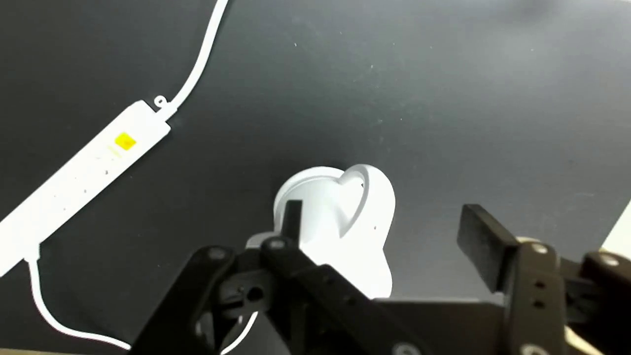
Q: Give the depth of pixel (273, 300) relative to the camera. Report lengths in m. No need to be exact.
A: Approx. 0.12m.
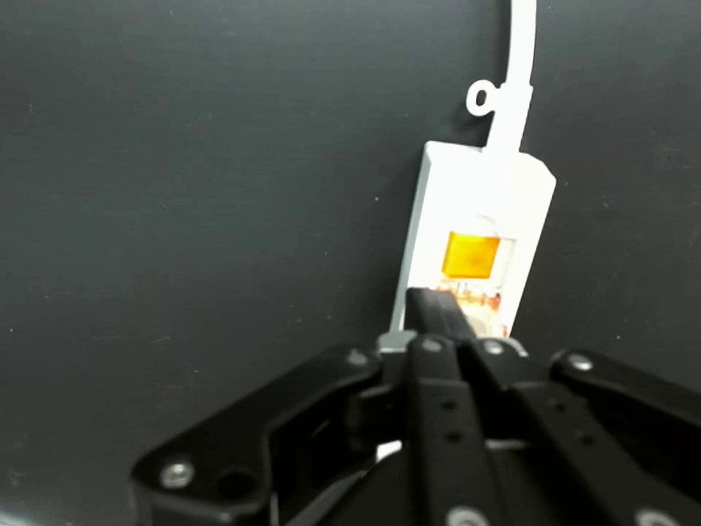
Q: Give the depth of pixel (603, 223) relative to the camera. Report lengths in m. No need to be exact.
A: Approx. 0.25m.
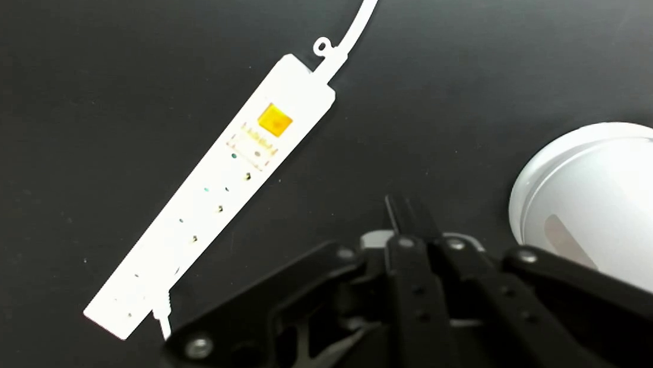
Q: Give the depth of pixel (541, 13) relative to the camera. Report lengths in m. No need to be exact.
A: Approx. 0.31m.
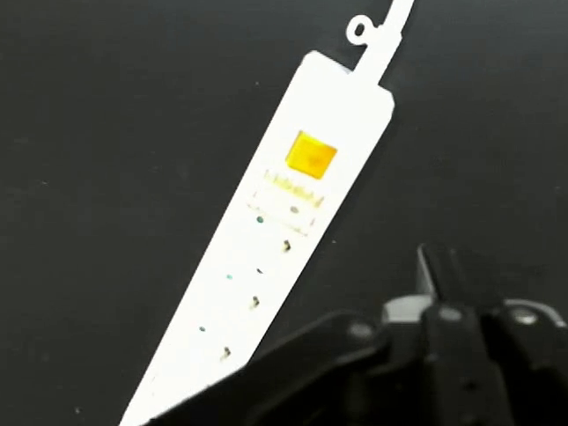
Q: Give the depth of pixel (308, 251) relative to the camera. Report lengths in m. No need to be exact.
A: Approx. 0.35m.
